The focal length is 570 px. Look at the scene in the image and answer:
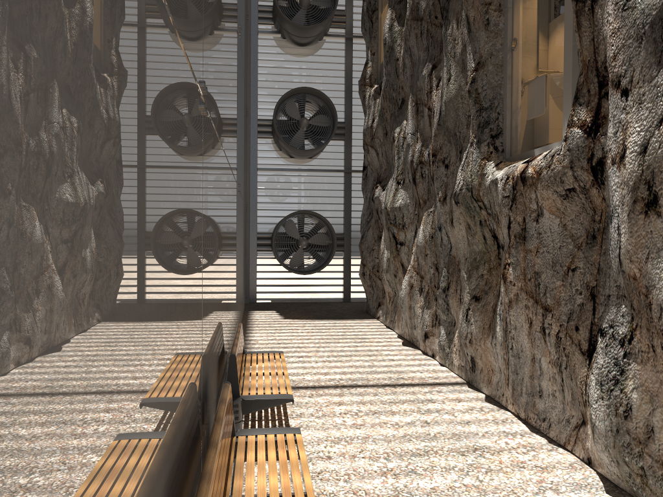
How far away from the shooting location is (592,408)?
4135mm

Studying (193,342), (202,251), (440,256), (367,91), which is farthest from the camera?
(367,91)

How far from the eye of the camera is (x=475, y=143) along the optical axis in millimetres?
6509

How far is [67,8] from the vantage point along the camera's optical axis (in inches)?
37.2

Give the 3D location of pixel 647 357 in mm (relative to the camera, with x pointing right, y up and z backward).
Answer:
(2042, -706, -3714)

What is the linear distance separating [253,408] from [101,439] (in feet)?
12.0

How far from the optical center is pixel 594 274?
4501 mm

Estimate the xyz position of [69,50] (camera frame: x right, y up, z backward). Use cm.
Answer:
(-44, 33, -96)

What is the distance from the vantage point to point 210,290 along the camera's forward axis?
3824 mm

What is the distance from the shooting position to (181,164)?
235 centimetres

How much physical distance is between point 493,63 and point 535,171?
1.85 meters

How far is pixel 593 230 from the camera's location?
4.58 m

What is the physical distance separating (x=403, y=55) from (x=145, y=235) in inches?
362

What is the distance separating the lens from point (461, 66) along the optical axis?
287 inches

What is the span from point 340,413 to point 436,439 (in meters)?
1.10

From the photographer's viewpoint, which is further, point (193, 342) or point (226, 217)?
point (226, 217)

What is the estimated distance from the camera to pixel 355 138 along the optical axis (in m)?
15.8

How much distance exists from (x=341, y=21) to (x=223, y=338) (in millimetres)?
12624

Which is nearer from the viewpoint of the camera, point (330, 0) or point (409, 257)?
point (409, 257)

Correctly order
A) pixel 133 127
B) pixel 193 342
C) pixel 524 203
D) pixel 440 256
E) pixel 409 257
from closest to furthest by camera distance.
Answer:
pixel 133 127 → pixel 193 342 → pixel 524 203 → pixel 440 256 → pixel 409 257

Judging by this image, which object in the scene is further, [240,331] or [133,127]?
[240,331]

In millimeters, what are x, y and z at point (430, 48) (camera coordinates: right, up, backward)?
(1500, 3044, -8722)

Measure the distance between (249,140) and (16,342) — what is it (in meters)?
14.9
